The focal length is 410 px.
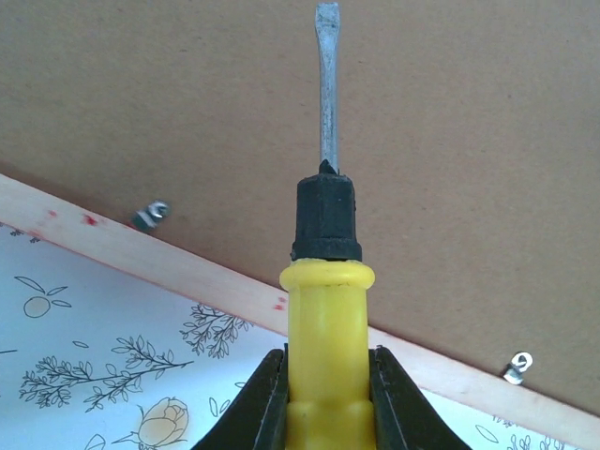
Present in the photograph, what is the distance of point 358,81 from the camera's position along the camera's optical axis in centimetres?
19.5

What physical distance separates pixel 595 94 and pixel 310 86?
0.179 metres

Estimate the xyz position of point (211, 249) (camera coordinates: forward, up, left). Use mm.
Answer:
(165, -10, 35)

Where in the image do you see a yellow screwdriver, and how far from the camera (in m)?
(324, 309), 0.075 m

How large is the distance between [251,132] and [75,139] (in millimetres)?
69

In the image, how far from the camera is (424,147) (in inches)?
7.71

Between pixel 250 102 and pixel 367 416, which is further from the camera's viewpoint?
pixel 250 102

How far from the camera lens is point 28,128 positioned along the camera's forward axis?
158 millimetres

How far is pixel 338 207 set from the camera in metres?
0.081

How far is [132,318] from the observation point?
0.163m

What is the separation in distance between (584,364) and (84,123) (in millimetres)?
252

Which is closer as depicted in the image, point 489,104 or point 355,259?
point 355,259

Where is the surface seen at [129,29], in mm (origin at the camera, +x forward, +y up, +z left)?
(175, 83, 72)

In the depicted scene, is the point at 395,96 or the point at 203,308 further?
the point at 395,96

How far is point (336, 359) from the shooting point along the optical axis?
0.238 ft

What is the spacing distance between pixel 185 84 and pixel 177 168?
3.8 centimetres

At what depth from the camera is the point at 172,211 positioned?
16.4 cm

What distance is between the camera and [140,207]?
0.162 meters
